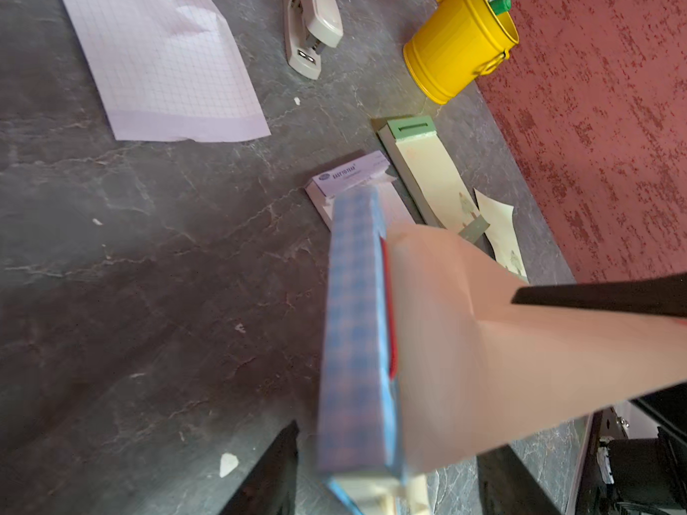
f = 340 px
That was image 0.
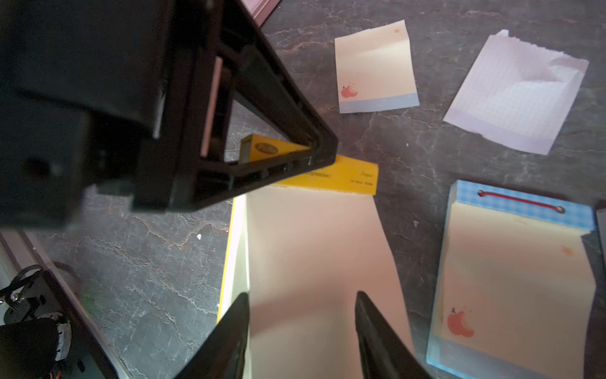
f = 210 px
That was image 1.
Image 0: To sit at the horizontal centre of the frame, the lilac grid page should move right.
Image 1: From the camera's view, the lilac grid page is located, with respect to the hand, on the right.
